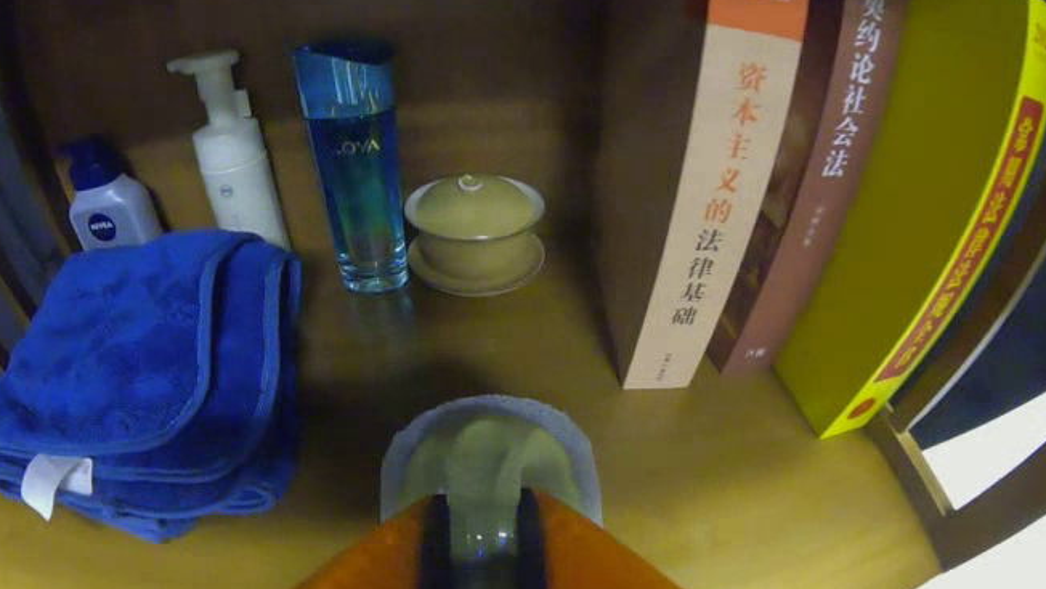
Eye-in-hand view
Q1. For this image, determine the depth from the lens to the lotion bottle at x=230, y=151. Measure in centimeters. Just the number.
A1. 29.0

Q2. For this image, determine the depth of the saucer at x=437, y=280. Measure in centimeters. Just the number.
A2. 34.4

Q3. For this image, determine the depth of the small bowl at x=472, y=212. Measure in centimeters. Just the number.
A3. 31.0

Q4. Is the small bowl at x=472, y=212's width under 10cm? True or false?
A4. true

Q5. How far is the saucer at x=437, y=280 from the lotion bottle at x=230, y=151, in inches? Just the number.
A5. 6.5

